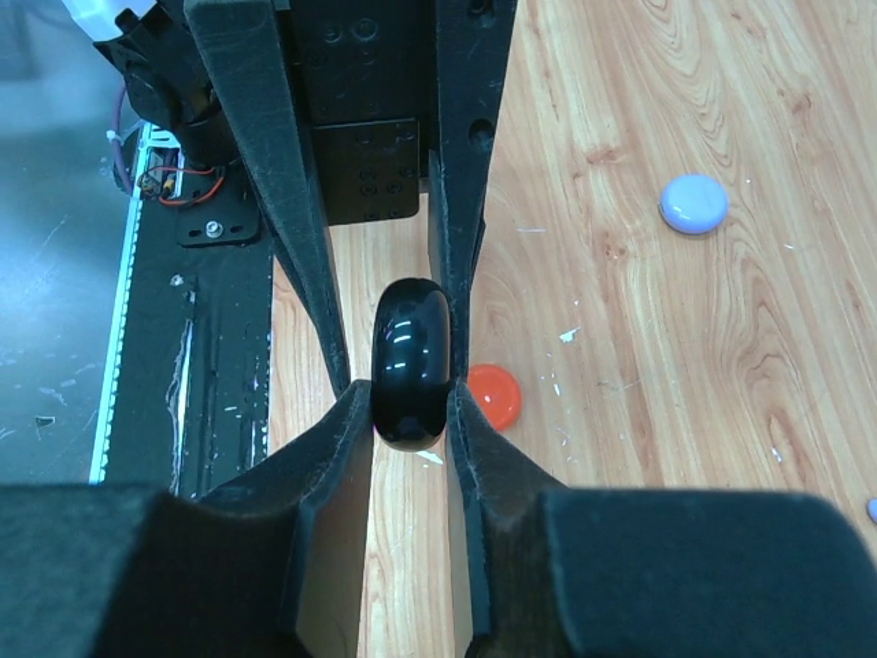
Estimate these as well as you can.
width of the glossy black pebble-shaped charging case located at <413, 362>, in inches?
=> 0.8 in.
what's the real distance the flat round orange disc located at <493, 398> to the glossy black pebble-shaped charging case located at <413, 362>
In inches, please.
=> 9.6 in.
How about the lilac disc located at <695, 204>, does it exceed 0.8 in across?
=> Yes.
